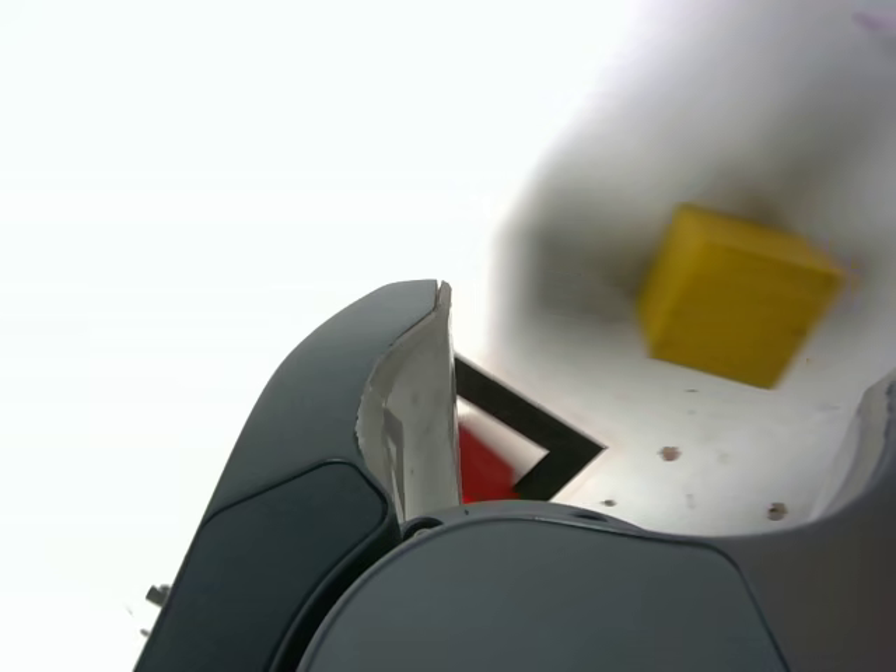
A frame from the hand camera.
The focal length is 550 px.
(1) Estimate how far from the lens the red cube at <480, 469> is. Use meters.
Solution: 0.235 m.
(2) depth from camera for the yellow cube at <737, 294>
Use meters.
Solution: 0.156 m or so.
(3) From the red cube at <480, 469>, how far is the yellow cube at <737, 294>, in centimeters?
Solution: Straight line: 12.5 cm.
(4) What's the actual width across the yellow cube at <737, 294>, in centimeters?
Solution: The yellow cube at <737, 294>: about 5.4 cm.
